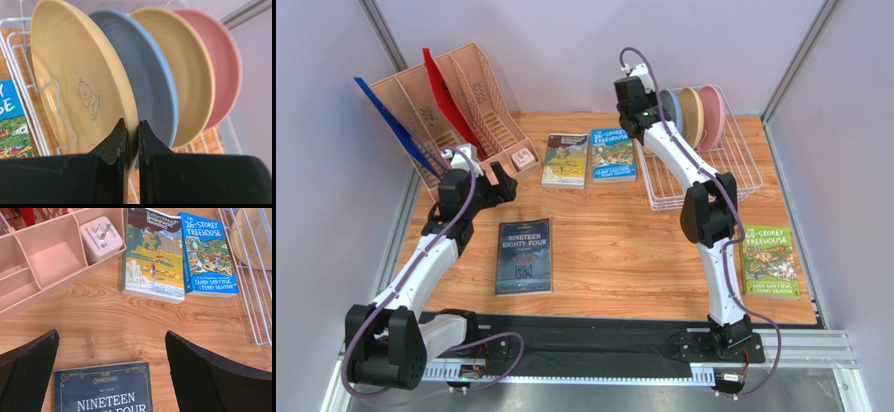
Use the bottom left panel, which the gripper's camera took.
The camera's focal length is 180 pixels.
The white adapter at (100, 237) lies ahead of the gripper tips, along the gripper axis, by 0.19 metres.
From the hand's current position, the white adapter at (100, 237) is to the left.
